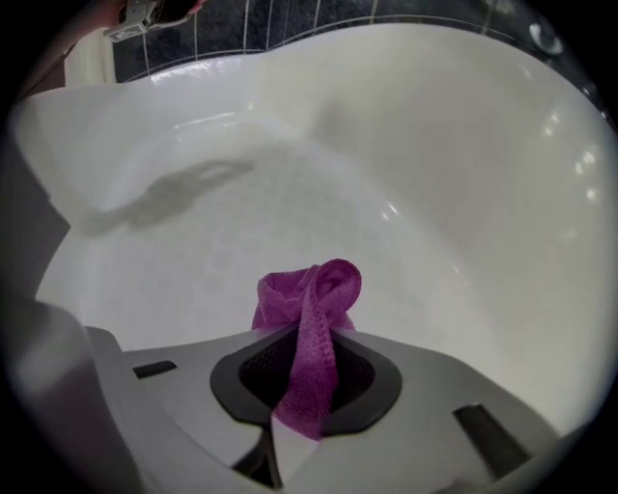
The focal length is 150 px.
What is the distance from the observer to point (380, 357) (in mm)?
56

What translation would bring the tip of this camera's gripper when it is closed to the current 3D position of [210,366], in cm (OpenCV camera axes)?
(-3.6, -0.4, -6.3)

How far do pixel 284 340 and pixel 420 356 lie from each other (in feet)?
0.25

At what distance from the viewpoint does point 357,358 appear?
0.199 ft

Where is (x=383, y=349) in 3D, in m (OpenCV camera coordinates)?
(0.037, 0.052, 0.062)

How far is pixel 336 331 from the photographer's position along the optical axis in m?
0.09

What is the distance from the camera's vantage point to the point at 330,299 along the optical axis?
0.340 ft

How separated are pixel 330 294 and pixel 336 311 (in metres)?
0.01

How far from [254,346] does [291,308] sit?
0.129 feet

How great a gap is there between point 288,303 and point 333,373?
2.17 inches

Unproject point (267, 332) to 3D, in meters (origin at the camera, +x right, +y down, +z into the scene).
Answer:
(-0.028, 0.053, 0.083)

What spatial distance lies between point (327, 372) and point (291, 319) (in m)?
0.04

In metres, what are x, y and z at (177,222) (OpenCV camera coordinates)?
(-0.185, -0.037, 0.156)

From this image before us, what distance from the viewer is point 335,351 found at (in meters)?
0.08

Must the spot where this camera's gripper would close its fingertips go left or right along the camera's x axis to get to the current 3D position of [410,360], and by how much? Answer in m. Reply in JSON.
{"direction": "right", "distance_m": 0.053}

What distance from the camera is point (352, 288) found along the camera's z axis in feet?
0.35

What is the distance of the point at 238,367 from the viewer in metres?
0.05

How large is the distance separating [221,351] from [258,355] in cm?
1.8

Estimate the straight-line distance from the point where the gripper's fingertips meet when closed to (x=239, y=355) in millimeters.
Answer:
59

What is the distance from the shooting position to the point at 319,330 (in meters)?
0.08

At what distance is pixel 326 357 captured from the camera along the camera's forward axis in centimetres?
7.1
